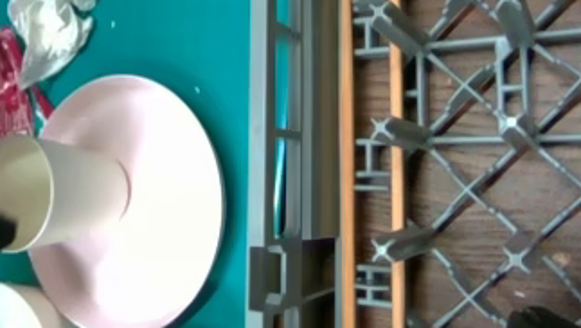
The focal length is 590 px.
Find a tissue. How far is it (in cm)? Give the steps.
Pixel: (51, 27)
Opposite edges: (11, 22), (88, 31)
Apparent span = sqrt((88 - 11)**2 + (31 - 22)**2) = 78 px
Real span ~ 6.2 cm
Distance = focal length * real span / apparent span = 590 * 6.2 / 78 = 46.9 cm
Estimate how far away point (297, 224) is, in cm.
29.8
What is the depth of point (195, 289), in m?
0.383
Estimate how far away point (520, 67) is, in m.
0.295
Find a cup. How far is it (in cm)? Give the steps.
Pixel: (51, 184)
Opposite edges: (38, 139), (61, 241)
Apparent span = sqrt((61 - 38)**2 + (241 - 139)**2) = 105 px
Real span ~ 7.0 cm
Distance = focal length * real span / apparent span = 590 * 7.0 / 105 = 39.3 cm
